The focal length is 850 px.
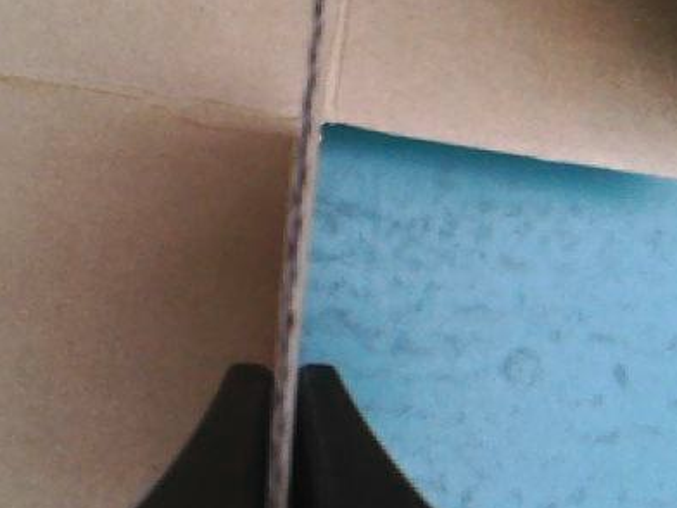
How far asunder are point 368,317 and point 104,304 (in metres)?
0.058

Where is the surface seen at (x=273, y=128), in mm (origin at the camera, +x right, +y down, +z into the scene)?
(-14, -28, 186)

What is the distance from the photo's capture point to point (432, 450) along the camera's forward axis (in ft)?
0.641

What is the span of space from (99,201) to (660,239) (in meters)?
0.130

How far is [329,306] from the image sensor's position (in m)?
0.188

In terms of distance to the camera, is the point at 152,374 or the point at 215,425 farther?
the point at 152,374

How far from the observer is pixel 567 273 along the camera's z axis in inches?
8.00

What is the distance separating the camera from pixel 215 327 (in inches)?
7.25

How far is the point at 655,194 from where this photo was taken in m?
0.208

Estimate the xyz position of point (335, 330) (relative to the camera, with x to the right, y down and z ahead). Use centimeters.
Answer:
(-0.1, 1.7, 18.9)

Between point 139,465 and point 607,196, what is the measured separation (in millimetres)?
122

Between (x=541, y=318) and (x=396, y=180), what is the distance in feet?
0.153

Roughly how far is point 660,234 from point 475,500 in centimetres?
7.5

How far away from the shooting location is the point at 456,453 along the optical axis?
0.646ft

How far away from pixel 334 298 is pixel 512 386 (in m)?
0.046

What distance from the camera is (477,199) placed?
7.78 inches

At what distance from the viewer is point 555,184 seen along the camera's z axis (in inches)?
7.96

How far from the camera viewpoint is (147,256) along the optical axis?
0.180 metres

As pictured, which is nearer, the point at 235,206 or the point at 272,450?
the point at 272,450

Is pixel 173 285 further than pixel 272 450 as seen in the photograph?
Yes

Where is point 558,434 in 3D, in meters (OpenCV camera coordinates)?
(0.050, 0.041, 0.203)
